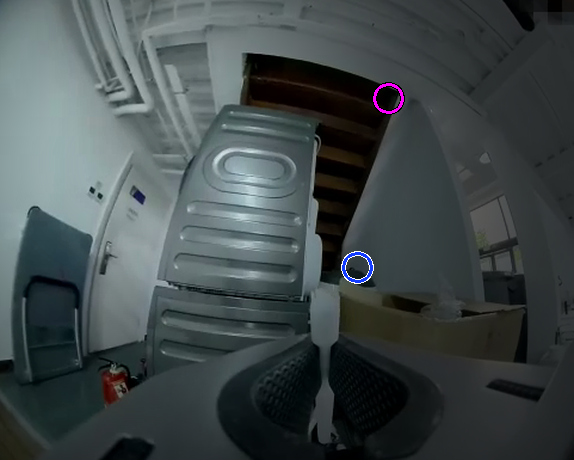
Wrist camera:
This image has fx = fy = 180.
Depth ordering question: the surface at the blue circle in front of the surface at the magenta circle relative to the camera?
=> Nope
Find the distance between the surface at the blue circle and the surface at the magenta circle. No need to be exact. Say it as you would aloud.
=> Six feet
